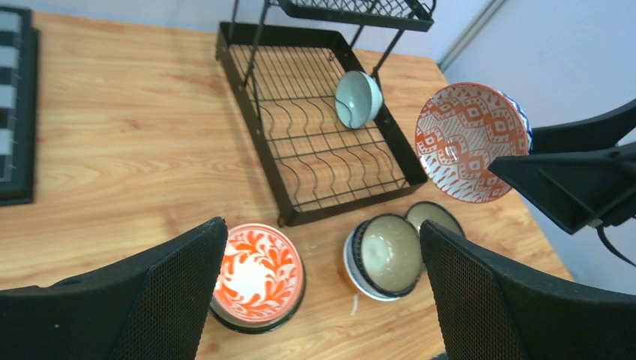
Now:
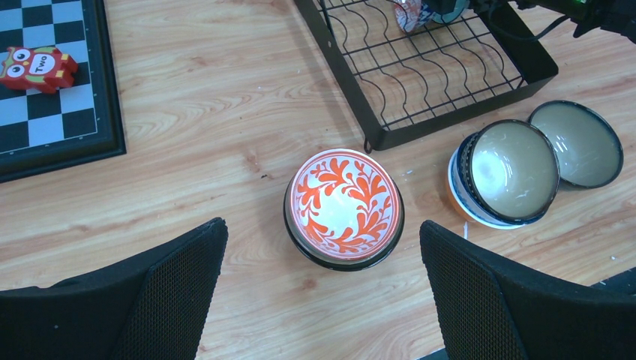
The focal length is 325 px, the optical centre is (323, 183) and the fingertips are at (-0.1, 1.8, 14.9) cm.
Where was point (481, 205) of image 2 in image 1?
[367, 280]
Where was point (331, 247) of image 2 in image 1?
[239, 311]
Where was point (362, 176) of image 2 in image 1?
[273, 248]
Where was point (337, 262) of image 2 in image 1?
[243, 324]
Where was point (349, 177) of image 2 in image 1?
[262, 248]
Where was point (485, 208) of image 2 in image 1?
[370, 283]
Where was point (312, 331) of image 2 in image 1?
out of view
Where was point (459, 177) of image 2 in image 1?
[352, 255]
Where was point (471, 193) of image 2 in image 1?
[360, 269]
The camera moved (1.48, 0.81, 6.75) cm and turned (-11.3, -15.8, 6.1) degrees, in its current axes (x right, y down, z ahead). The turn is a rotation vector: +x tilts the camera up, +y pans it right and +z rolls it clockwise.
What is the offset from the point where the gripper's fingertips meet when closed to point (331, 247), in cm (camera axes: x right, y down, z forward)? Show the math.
In image 1: (239, 311)
Lens distortion: small, but the shift is too small to rely on once the turn is undone
Depth ≈ 32.9 cm
Right of the camera = (x − centre x) × depth ÷ focal length = (331 − 323) × 32.9 ÷ 325 = 0.8 cm
Down from the camera = (y − centre y) × depth ÷ focal length = (247 − 183) × 32.9 ÷ 325 = 6.5 cm
From the fingertips = (right, down, depth) − fingertips = (0.8, 6.5, 32.9) − (-0.1, 1.8, 14.9) = (0.9, 4.7, 18.0) cm
Is that point where the fingertips would close? no
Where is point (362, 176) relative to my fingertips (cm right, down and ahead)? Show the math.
In image 1: (273, 248)
Lens distortion: small
Corrected for the turn = (273, 248) rotated by (11.3, 15.8, -6.1) degrees = (367, 183)
Shift in y = 183 − 176 = 7 px, too small to triangulate
Depth ≈ 36.2 cm
Right of the camera = (x − centre x) × depth ÷ focal length = (362 − 323) × 36.2 ÷ 325 = 4.3 cm
Down from the camera = (y − centre y) × depth ÷ focal length = (176 − 183) × 36.2 ÷ 325 = -0.8 cm
From the fingertips = (right, down, depth) − fingertips = (4.3, -0.8, 36.2) − (-0.1, 1.8, 14.9) = (4.4, -2.6, 21.3) cm
Is that point where the fingertips would close? no
